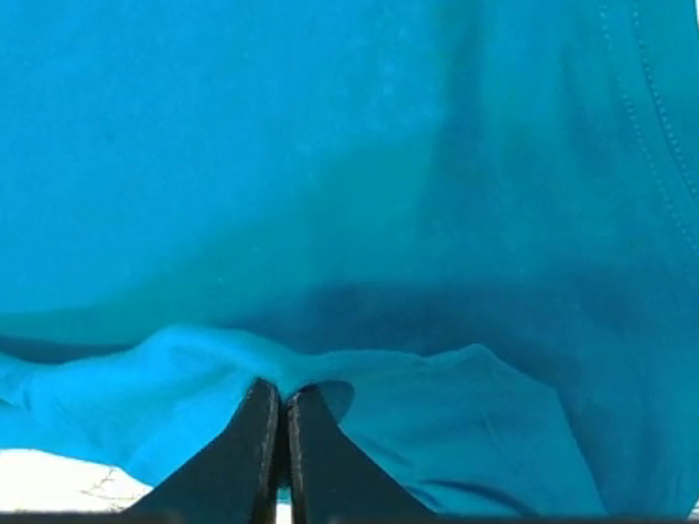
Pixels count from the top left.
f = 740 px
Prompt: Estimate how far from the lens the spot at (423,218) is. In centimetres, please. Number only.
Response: 25

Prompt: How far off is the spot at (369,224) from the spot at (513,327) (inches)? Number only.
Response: 2

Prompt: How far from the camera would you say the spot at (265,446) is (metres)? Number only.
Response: 0.10

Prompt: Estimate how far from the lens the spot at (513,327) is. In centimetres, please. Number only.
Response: 24

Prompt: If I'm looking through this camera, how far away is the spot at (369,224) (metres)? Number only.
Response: 0.26

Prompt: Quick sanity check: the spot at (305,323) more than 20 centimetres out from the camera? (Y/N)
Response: Y

